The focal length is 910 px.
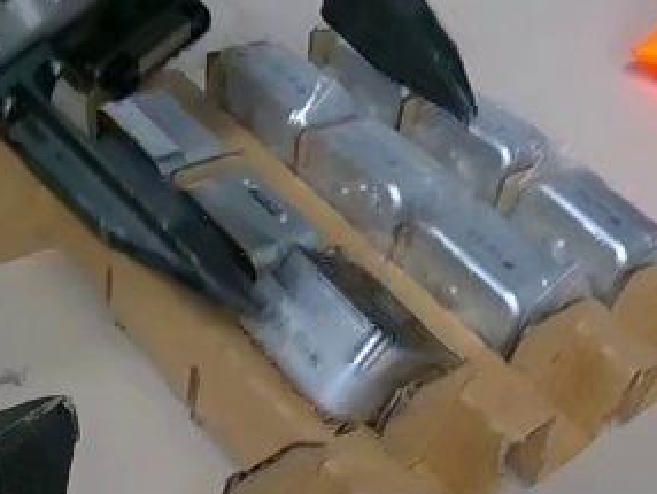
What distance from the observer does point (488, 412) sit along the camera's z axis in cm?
22.4

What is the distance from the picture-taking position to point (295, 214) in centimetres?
25.6

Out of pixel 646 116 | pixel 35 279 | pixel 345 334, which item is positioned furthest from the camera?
pixel 646 116

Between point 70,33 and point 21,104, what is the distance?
0.02m

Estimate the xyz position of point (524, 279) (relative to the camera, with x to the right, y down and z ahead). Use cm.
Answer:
(5.2, 0.9, 24.3)

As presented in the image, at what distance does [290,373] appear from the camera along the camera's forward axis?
8.51 inches

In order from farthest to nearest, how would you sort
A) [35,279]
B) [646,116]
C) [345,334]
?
[646,116] → [35,279] → [345,334]

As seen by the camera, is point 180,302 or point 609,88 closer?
point 180,302

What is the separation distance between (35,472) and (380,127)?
0.22 m

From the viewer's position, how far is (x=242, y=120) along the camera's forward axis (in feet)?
0.98

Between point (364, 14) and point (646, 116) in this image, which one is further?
point (646, 116)

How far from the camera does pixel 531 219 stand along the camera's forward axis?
274 mm

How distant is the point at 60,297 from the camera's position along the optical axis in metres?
0.28

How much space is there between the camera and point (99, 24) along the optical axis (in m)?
0.23

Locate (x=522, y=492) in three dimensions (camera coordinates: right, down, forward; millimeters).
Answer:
(54, 68, 247)

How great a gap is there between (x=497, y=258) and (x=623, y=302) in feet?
0.14

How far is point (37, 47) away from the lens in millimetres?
213

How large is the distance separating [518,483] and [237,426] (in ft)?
0.27

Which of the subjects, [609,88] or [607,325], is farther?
[609,88]

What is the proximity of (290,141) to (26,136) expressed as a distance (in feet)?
0.30

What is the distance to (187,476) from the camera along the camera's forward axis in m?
0.24

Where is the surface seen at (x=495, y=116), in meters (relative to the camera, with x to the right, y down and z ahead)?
(0.054, -0.042, 0.304)

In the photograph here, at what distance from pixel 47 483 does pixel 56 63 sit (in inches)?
5.91
